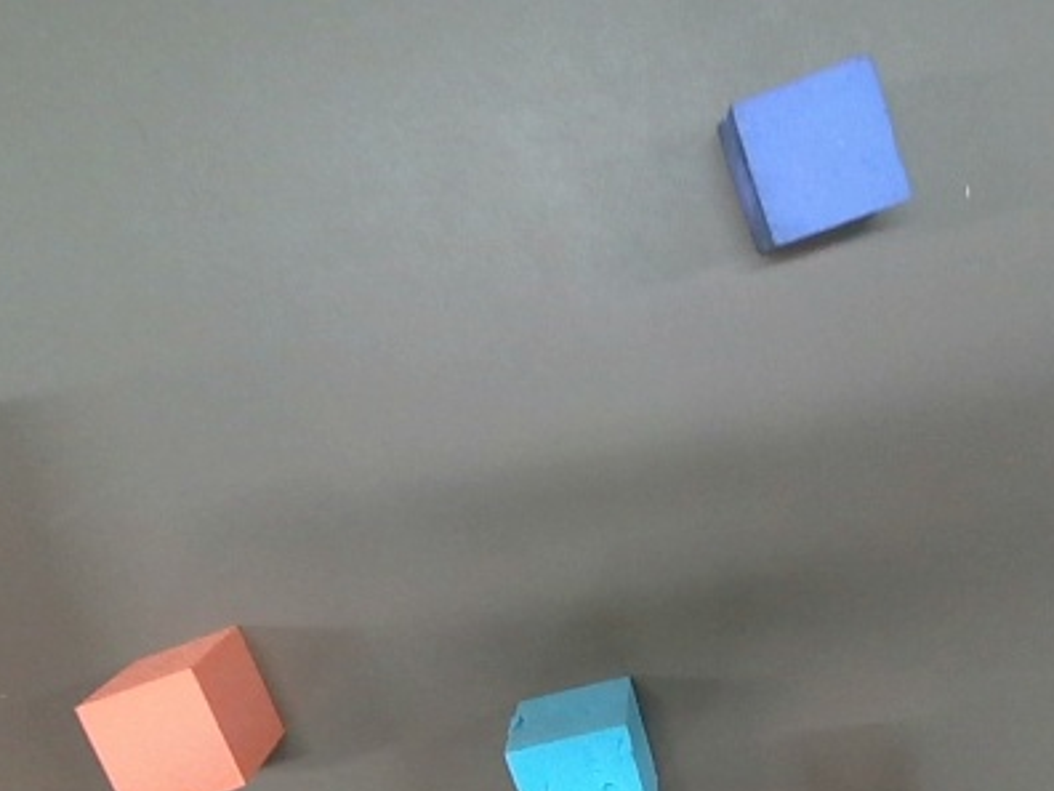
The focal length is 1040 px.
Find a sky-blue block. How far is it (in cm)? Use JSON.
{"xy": [581, 760], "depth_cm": 46.9}
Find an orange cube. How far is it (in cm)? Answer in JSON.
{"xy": [184, 723], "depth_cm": 47.0}
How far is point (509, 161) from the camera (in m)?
0.470
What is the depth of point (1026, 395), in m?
0.492
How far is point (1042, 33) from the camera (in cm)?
45.6
